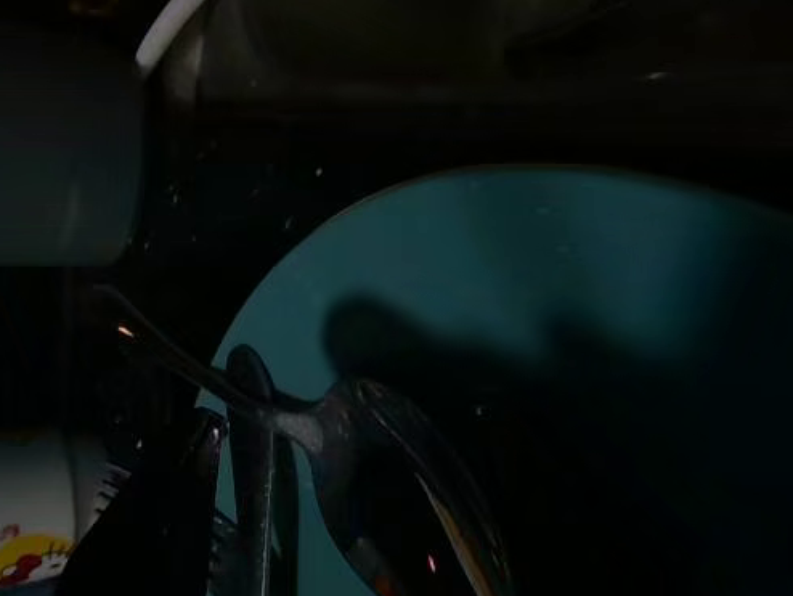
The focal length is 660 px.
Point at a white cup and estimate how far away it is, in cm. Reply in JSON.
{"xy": [18, 492], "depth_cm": 32.5}
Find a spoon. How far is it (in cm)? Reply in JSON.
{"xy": [403, 508], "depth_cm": 10.2}
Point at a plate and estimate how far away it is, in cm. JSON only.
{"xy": [631, 307], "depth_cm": 8.6}
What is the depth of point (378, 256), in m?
0.12
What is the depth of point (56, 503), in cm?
33.3
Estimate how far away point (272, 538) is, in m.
0.15
